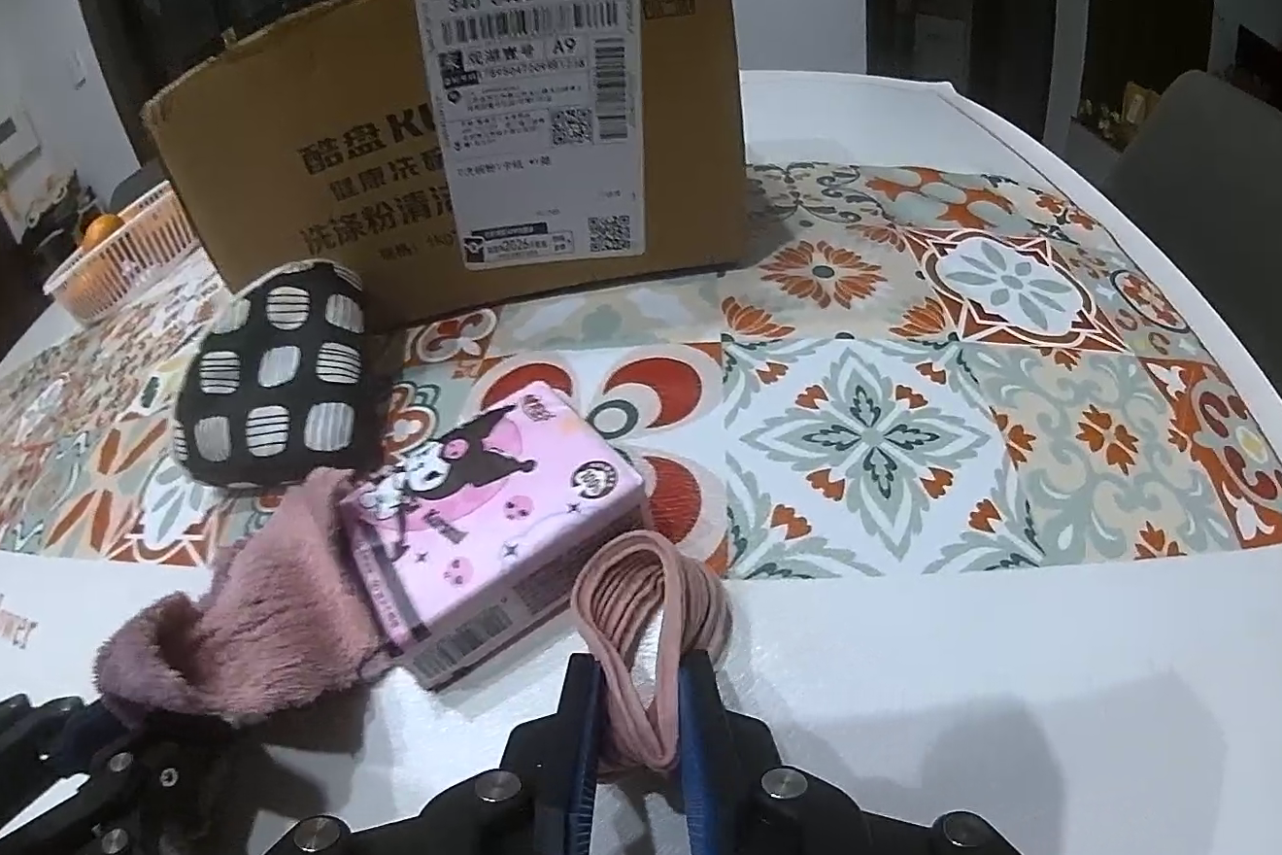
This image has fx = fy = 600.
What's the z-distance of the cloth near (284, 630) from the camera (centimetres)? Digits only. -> 12.2
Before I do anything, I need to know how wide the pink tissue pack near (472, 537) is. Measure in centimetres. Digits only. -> 6.7
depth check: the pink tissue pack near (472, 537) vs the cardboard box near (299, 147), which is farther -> cardboard box
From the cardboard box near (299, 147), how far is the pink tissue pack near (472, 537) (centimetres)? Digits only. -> 17.0
